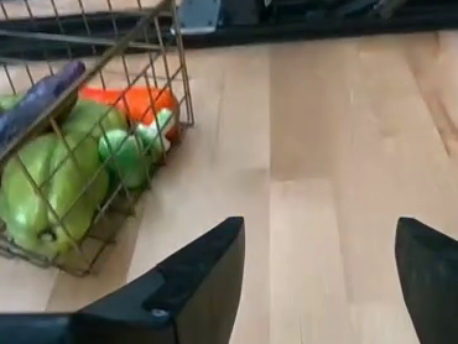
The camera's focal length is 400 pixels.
Along the gripper's pointing direction, the eggplant near (3, 128) lies ahead of the fingertips by 17.9 cm.
The lateral correction needed for the eggplant near (3, 128) is to the left.
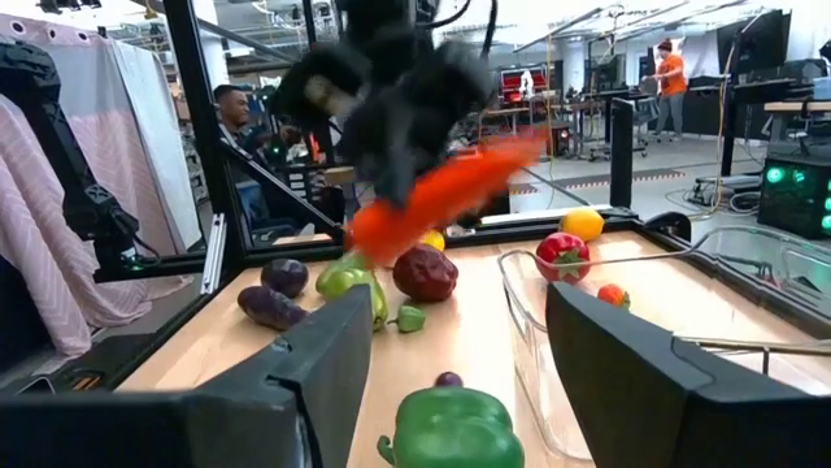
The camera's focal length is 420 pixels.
Along the gripper's pointing direction, the green pepper near (455, 428) lies ahead of the fingertips by 9.1 cm.
